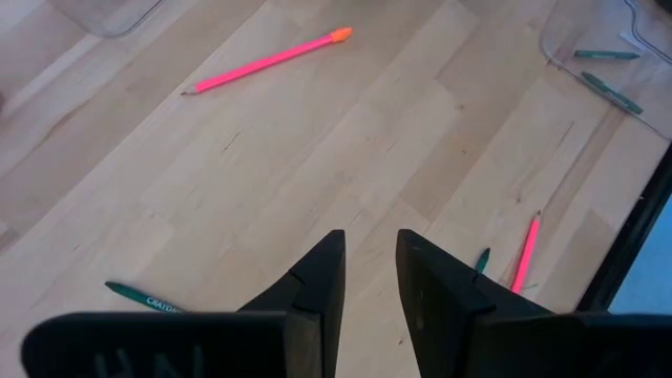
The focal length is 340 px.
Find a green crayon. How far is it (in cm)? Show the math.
Location: (599, 85)
Edges: (582, 74), (640, 113)
Apparent size = sqrt((640 - 582)^2 + (113 - 74)^2) = 70 px
Real size ≈ 8.9 cm
Distance = focal length * real size / apparent size = 340 * 8.9 / 70 = 43.2 cm
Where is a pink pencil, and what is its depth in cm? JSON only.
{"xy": [339, 35], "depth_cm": 36.3}
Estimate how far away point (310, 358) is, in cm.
5.6
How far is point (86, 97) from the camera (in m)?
0.316
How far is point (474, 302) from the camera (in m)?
0.062
